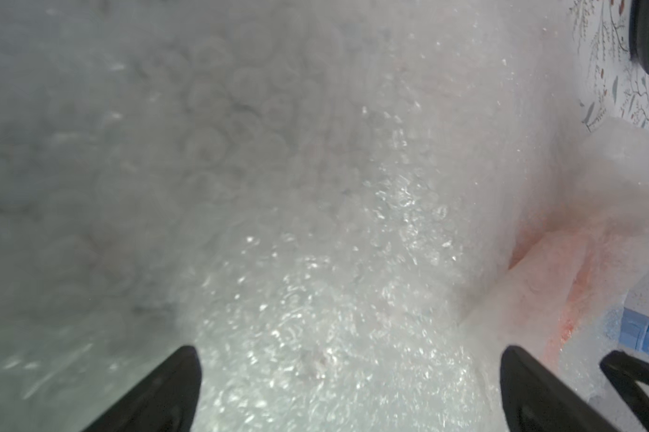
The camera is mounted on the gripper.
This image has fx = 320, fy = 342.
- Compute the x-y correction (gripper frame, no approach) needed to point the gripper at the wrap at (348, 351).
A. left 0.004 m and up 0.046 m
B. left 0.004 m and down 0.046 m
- B.
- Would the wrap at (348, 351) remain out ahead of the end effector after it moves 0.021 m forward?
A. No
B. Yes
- B.
